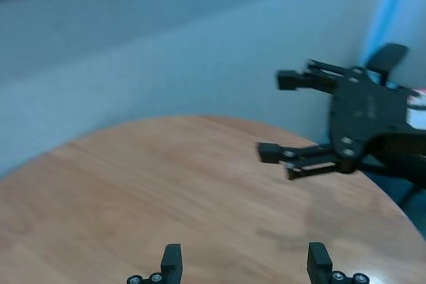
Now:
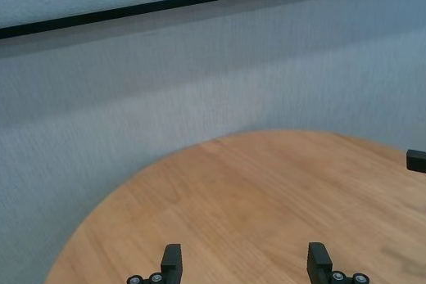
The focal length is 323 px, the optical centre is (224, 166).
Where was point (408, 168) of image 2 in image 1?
[261, 160]
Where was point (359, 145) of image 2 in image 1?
[224, 124]
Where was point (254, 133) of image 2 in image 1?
[114, 128]
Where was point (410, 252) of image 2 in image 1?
[282, 228]
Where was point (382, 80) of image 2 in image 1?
[239, 51]
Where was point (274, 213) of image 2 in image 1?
[146, 218]
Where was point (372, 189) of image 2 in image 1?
[241, 170]
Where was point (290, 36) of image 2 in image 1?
[131, 13]
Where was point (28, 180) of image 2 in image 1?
out of view
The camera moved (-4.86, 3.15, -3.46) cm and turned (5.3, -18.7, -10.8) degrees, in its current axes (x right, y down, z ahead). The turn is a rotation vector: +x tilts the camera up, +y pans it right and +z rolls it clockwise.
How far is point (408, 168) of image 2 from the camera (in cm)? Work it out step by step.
Same point in image 1: (261, 160)
Lens distortion: small
With the camera's turn undone = (261, 160) rotated by (-5.3, 18.7, 10.8) degrees = (374, 209)
Disparity in y = 209 - 168 = 41 px
Pixels from centre = 209 - 166 = 43 px
Depth = (focal length * move down - pixels from centre * move ahead) / disparity = (323 * 3.15 - 43 * (-3.46)) / 41 = (1017.45 - (-148.78)) / 41 = 1166.23 / 41 = 28.4 cm
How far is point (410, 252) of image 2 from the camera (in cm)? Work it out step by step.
Same point in image 1: (282, 228)
Lens distortion: small
With the camera's turn undone = (282, 228) rotated by (-5.3, 18.7, 10.8) degrees = (386, 291)
Disparity in y = 291 - 252 = 39 px
Pixels from centre = 291 - 166 = 125 px
Depth = (focal length * move down - pixels from centre * move ahead) / disparity = (323 * 3.15 - 125 * (-3.46)) / 39 = (1017.45 - (-432.5)) / 39 = 1449.95 / 39 = 37.2 cm
